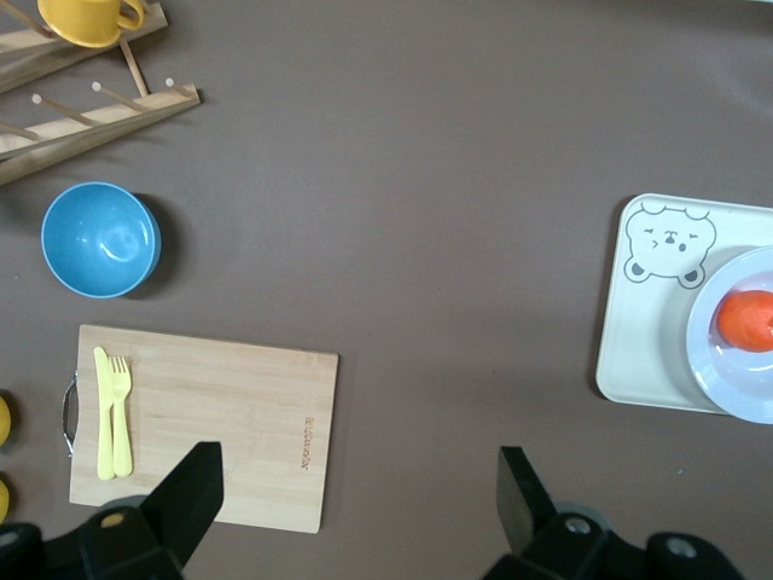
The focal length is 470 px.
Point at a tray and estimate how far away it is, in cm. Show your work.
Location: (674, 241)
Edges: (669, 407), (700, 199)
Size in the image = √((700 - 669)² + (407 - 199)²) = 210 px
Physical size ≈ 26.7 cm
Depth = focal length × physical size / size in the image = 470 × 26.7 / 210 = 59.8 cm
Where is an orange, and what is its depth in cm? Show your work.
Location: (744, 317)
Edges: (744, 291), (744, 349)
Size in the image = 349 - 291 = 58 px
Physical size ≈ 7.1 cm
Depth = focal length × physical size / size in the image = 470 × 7.1 / 58 = 57.5 cm
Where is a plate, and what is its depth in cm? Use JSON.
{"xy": [733, 377], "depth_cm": 59.7}
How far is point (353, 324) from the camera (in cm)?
59.8
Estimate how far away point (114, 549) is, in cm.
9.5
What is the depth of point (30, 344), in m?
0.60
